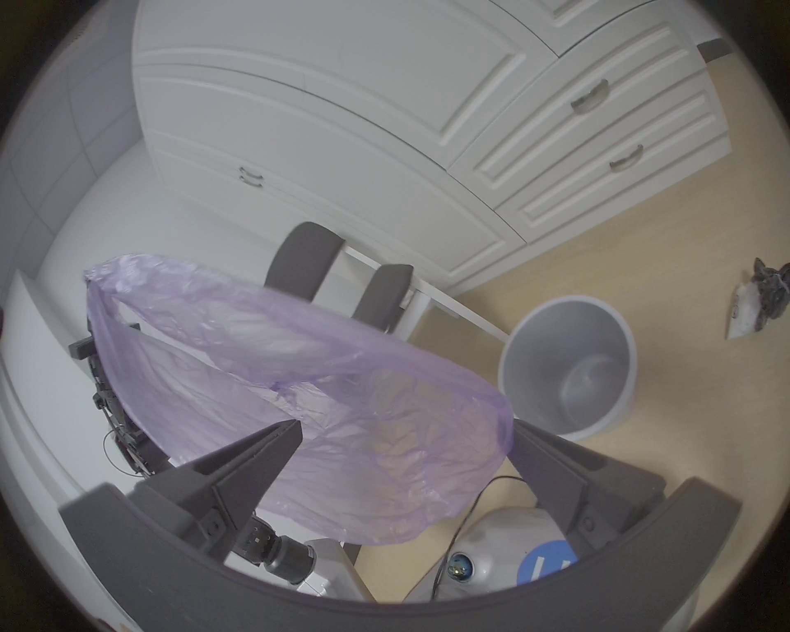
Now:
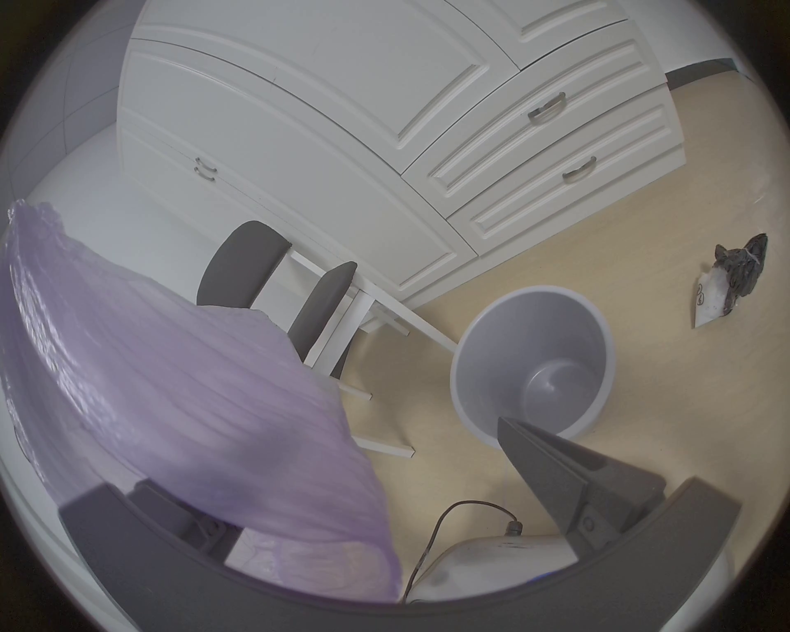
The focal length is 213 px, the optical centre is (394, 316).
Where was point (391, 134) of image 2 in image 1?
[433, 131]
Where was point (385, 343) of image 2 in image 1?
[437, 325]
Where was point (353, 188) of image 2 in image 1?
[400, 185]
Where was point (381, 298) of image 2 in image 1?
[436, 295]
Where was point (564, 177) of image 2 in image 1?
[611, 165]
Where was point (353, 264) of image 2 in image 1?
[409, 267]
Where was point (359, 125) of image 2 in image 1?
[400, 125]
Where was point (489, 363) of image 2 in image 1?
[533, 358]
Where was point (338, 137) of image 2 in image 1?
[380, 138]
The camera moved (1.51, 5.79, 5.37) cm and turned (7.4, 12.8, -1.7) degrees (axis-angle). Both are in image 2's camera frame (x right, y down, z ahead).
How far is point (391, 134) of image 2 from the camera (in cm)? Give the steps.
Same point in image 1: (433, 131)
Lens distortion: too large to triangulate
Depth ≈ 43.0 cm
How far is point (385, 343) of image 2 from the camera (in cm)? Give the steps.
Same point in image 1: (437, 325)
Lens distortion: small
Corrected for the turn = (437, 325) rotated by (-7.4, -12.8, 1.7) degrees = (388, 353)
Shift in y = 353 - 343 = 10 px
Pixels from centre = 353 - 316 = 37 px
Depth = (focal length * move down - pixels from centre * move ahead) / shift = (213 * 5.79 - 37 * 5.37) / 10 = (1233.27 - 198.69) / 10 = 1034.58 / 10 = 103.5 cm
